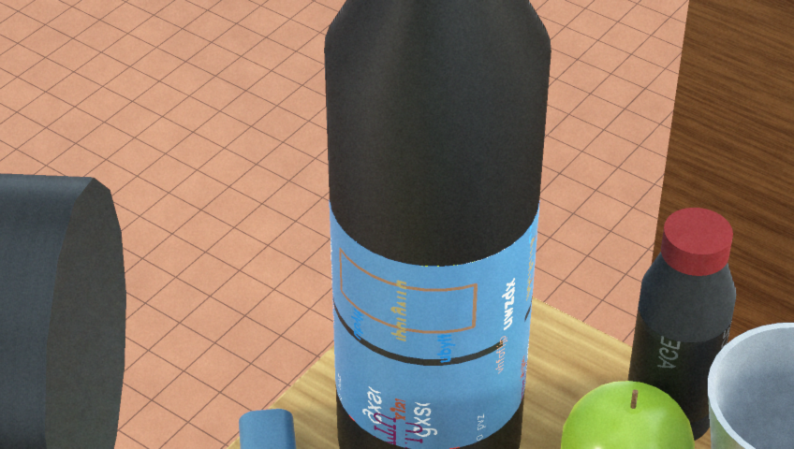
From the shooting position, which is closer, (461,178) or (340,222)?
(461,178)

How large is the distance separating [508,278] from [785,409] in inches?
6.71

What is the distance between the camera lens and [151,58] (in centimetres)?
255.8

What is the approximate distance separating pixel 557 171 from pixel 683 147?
118.5 centimetres

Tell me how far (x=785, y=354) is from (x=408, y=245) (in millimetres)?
202

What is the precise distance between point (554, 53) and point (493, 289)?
6.211ft

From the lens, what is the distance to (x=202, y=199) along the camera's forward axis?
2.33 m

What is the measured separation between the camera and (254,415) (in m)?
0.81

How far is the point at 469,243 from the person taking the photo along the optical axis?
0.68 meters

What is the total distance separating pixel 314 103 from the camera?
8.141 ft

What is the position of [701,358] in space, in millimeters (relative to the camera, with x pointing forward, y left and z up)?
(779, -138, -61)

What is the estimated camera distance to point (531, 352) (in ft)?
2.83

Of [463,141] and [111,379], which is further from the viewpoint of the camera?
[463,141]

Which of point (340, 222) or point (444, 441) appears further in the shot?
point (444, 441)

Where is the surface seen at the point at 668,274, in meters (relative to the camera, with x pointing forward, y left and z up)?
(0.759, -0.120, -0.022)

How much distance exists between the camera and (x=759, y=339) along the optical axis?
768mm

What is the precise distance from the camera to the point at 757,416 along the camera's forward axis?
79.5 centimetres
